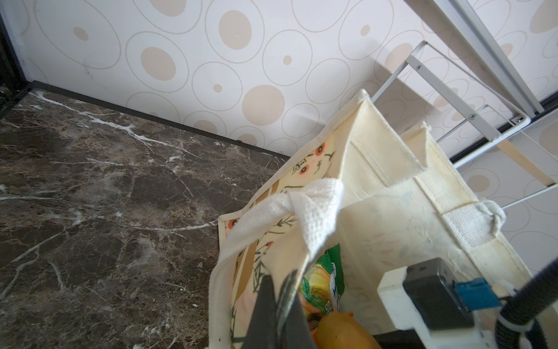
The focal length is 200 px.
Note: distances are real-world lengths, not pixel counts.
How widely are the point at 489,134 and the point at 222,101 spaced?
453 millimetres

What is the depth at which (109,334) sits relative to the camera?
21.9 cm

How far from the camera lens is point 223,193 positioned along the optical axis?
394 mm

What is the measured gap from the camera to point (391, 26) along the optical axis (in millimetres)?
383

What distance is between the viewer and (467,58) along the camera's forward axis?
44.7 centimetres

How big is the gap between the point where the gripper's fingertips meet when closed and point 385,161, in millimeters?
118

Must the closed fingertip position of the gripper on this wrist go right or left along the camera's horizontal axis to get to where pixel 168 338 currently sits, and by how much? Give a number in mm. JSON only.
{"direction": "left", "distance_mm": 132}

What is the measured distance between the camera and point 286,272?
0.253 feet

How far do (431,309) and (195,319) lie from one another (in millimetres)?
270

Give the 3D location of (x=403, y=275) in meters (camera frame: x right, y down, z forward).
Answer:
(0.096, 0.071, 0.147)

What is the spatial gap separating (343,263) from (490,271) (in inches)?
5.83

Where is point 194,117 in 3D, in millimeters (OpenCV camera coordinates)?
(-195, -128, 464)

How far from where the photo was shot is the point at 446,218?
0.195 meters

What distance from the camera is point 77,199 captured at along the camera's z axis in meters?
0.273

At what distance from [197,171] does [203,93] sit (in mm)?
164

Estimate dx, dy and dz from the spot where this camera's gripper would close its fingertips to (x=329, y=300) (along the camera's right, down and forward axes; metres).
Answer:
(0.062, 0.085, 0.132)

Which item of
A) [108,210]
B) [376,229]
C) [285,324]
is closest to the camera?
[285,324]

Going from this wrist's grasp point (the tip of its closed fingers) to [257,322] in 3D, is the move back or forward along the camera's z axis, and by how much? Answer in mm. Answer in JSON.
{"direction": "back", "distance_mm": 29}

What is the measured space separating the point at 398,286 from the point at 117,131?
0.462 metres

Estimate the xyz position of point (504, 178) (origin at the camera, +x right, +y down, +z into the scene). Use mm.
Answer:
(752, 11, 641)

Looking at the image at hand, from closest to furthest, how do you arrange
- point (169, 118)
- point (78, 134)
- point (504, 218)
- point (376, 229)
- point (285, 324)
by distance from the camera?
point (285, 324) < point (504, 218) < point (376, 229) < point (78, 134) < point (169, 118)

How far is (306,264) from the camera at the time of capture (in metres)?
0.073

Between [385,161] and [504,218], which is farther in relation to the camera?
[504,218]

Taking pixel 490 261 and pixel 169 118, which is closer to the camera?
pixel 490 261

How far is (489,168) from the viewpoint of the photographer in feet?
2.200

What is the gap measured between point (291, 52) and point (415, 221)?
35.3cm

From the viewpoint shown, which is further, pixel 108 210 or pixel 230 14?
pixel 230 14
